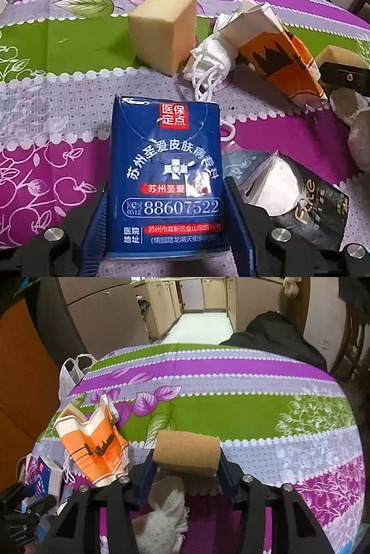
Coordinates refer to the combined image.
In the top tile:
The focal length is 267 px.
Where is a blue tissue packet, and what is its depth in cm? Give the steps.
Position in the image: (166, 179)
Endpoints: (108, 176), (223, 179)
Apparent size = sqrt((223 - 108)**2 + (179 - 176)**2) = 115 px
Real size ~ 4.8 cm
Distance from the camera = focal length * real size / apparent size = 267 * 4.8 / 115 = 11.1 cm
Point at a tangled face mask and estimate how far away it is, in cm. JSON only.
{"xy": [209, 67], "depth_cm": 16.6}
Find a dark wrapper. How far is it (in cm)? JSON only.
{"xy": [298, 205], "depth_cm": 12.0}
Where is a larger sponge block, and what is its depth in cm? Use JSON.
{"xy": [163, 31], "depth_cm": 15.3}
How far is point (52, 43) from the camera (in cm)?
17.6
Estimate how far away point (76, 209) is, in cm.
8.9
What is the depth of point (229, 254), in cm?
11.8
